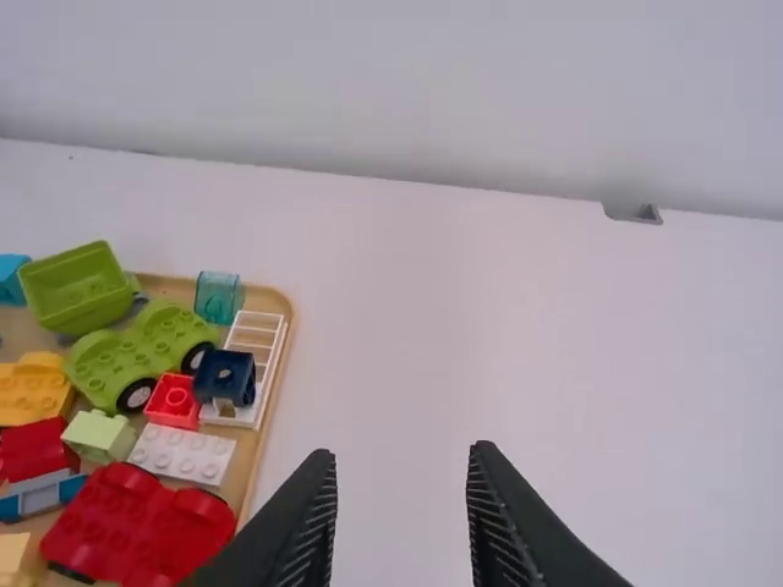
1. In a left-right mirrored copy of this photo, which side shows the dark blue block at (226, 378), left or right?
Right.
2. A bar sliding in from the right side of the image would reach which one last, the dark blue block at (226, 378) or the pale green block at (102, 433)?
The pale green block.
